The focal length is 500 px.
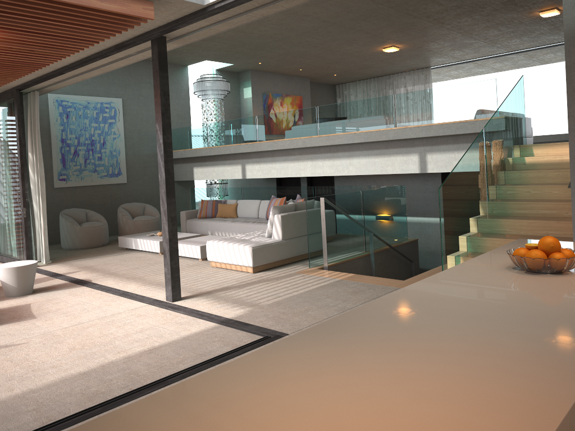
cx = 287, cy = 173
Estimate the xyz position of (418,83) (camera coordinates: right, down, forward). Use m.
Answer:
(4.21, -2.91, 15.95)

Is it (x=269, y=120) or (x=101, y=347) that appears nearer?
(x=101, y=347)

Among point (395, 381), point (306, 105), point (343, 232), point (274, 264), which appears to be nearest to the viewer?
point (395, 381)

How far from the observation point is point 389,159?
8537mm

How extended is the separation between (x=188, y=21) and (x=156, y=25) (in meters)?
0.46

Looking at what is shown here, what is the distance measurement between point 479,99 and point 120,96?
329 inches

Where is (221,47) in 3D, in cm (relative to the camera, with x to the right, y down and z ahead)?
(-156, -297, 1172)

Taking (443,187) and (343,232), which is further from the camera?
(343,232)

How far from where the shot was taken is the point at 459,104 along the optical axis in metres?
7.56

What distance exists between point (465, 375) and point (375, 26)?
1009 cm

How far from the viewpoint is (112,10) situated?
397 centimetres

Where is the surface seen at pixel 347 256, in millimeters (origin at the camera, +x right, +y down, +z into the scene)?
(920, 1263, 7559)

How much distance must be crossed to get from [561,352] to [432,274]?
16.3 feet

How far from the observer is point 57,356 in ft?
13.4

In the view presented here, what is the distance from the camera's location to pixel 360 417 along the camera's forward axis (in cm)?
106

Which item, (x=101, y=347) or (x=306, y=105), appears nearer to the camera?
(x=101, y=347)

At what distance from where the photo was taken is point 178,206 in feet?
43.1

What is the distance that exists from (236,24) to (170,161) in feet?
5.40

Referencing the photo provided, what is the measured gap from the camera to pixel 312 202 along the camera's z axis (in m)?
6.99

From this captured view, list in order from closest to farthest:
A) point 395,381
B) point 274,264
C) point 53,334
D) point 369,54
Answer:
1. point 395,381
2. point 53,334
3. point 274,264
4. point 369,54

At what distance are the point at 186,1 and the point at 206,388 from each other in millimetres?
3848

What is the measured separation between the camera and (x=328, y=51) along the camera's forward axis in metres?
12.7

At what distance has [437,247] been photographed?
9.81 metres
